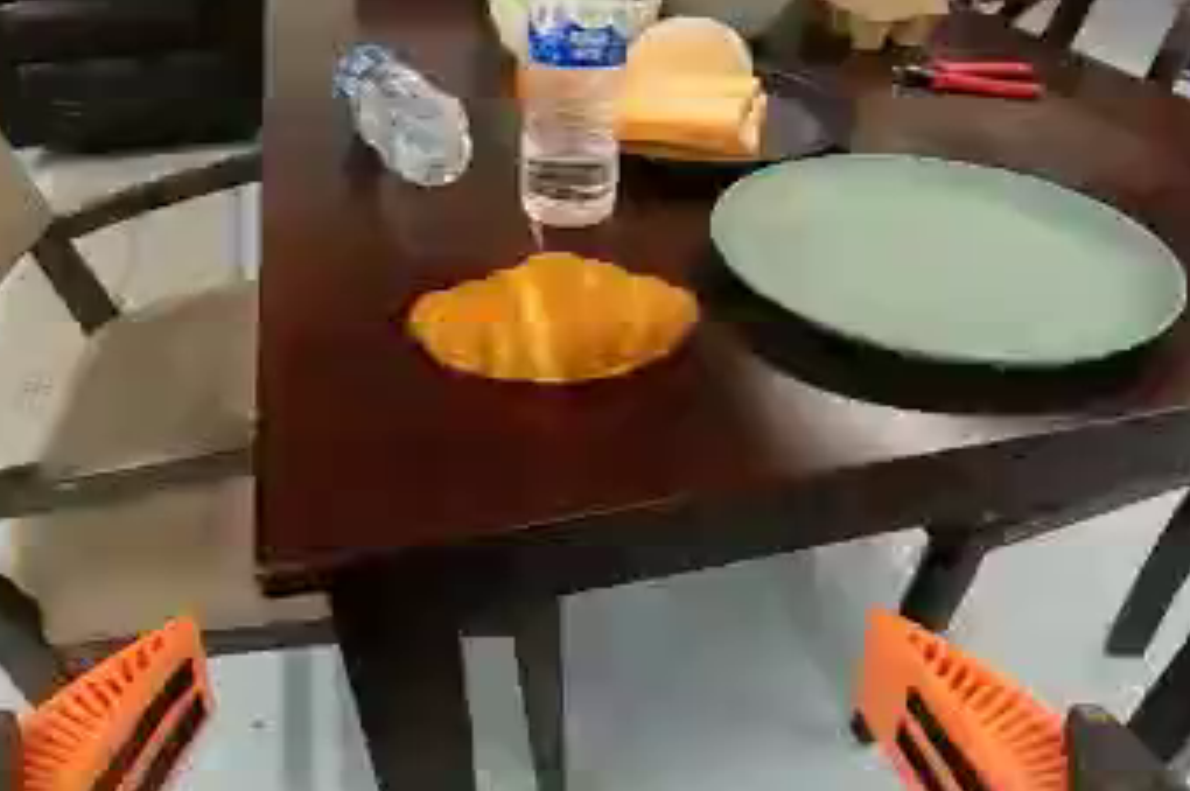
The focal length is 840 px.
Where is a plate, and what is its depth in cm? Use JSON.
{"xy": [950, 264], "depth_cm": 48.8}
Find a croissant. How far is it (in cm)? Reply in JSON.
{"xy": [551, 320], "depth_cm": 39.4}
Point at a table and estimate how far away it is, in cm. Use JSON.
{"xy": [747, 446], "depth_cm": 37.4}
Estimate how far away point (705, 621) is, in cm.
117.1
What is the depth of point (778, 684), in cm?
109.6
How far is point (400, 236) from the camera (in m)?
0.527
